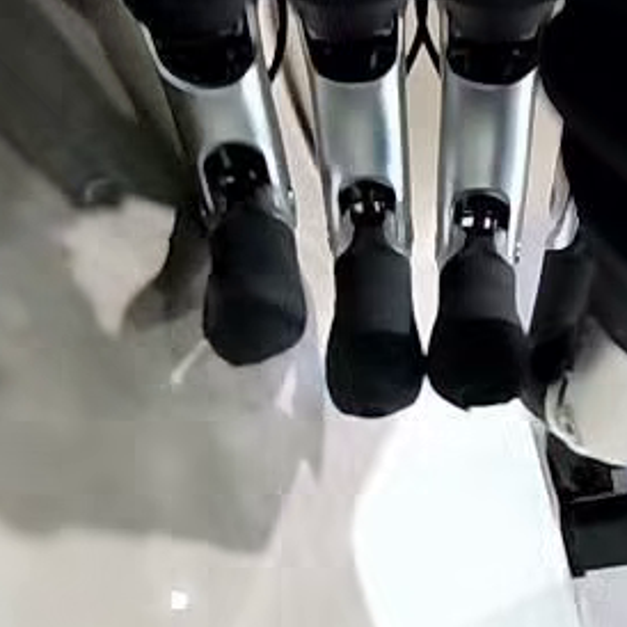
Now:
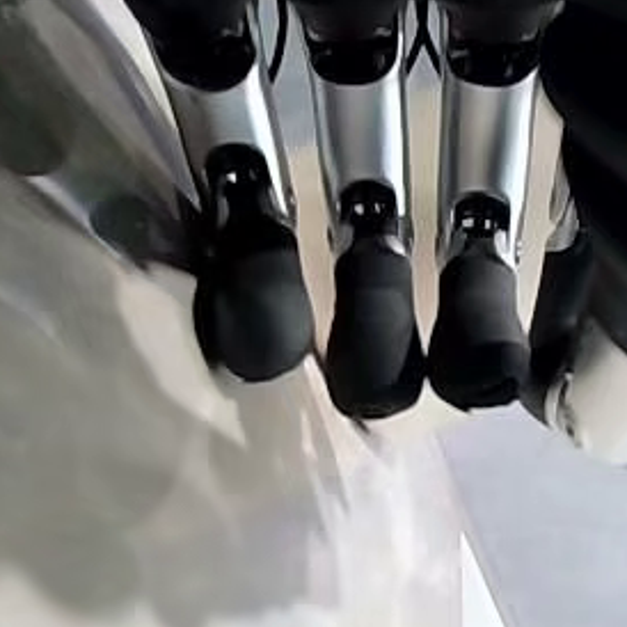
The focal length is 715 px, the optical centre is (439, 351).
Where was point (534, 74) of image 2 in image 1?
on the gripper
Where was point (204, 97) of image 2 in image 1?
on the gripper
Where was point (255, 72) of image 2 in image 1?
on the gripper
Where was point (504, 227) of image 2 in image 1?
on the gripper
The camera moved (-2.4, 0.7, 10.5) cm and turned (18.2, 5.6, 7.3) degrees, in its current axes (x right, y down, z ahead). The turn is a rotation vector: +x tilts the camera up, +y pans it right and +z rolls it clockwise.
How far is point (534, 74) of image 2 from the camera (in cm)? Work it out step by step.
Same point in image 1: it moves with the camera, so can't triangulate
Depth ≈ 11.0 cm
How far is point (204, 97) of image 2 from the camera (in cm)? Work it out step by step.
Same point in image 1: it moves with the camera, so can't triangulate
Depth ≈ 11.0 cm
